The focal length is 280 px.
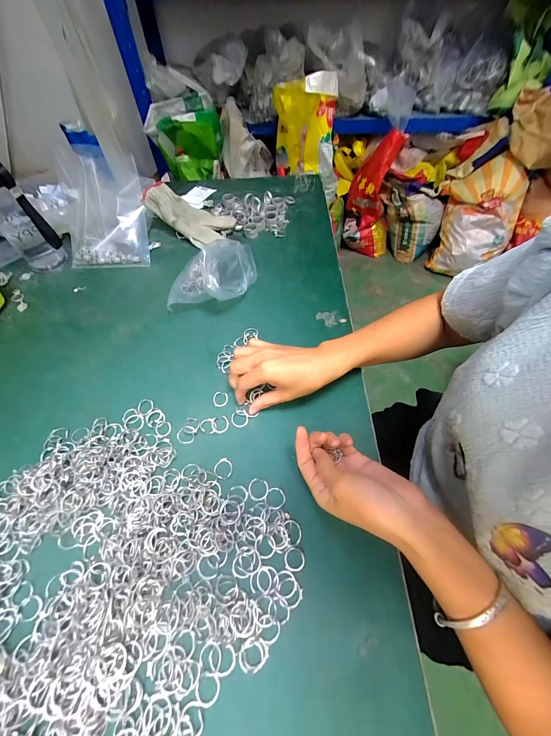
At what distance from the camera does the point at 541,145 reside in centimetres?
114.5

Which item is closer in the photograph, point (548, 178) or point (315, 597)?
point (315, 597)

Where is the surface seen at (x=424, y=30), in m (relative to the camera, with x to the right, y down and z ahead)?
(0.628, -1.424, 1.169)

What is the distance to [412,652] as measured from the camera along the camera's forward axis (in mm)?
233

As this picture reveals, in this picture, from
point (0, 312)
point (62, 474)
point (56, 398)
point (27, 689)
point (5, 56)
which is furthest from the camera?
point (5, 56)

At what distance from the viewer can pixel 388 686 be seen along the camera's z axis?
0.222 meters

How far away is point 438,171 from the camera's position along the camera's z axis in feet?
4.796

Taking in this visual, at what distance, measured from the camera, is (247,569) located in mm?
267

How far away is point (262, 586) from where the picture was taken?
25.7 cm

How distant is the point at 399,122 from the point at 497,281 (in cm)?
166.6

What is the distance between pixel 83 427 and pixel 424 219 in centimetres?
180.4

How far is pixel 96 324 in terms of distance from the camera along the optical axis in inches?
17.37

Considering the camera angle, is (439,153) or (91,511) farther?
(439,153)

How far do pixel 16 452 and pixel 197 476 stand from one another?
23.2cm

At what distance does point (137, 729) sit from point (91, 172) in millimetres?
722

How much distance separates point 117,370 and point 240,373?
0.648 feet

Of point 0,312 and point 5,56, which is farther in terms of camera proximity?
point 5,56

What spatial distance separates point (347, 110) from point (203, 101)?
2.262 ft

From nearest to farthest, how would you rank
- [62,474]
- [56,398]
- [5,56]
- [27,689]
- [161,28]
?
1. [27,689]
2. [62,474]
3. [56,398]
4. [161,28]
5. [5,56]

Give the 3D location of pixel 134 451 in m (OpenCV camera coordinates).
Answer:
(-0.165, 0.097, 0.323)

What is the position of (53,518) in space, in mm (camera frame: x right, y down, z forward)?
(-227, 153, 282)

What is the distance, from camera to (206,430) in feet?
1.109

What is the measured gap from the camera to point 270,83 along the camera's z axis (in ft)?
4.406
